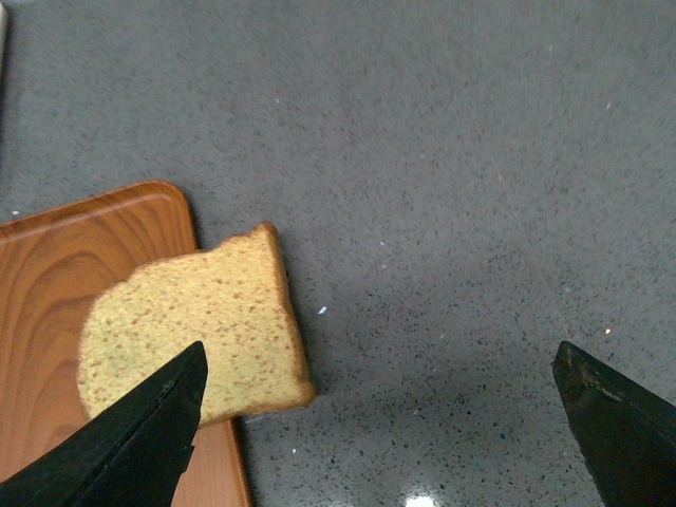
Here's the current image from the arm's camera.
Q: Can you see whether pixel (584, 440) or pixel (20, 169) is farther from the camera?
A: pixel (20, 169)
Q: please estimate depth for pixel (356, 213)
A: 31.7 cm
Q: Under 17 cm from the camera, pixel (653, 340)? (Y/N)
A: N
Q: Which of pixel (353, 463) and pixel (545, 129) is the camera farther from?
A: pixel (545, 129)
